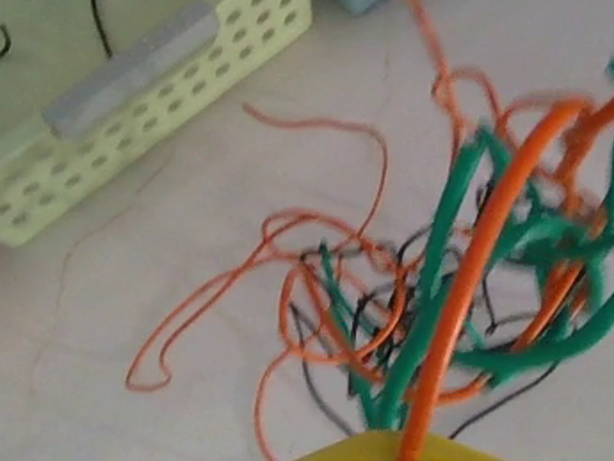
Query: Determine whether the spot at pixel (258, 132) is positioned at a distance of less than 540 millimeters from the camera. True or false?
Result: true
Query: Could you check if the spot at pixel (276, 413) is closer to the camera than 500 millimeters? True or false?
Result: true
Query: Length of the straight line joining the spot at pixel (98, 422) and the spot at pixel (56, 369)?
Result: 33 millimeters
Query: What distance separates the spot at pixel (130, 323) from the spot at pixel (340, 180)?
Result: 120 millimeters
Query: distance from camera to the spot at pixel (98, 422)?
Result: 325 millimeters
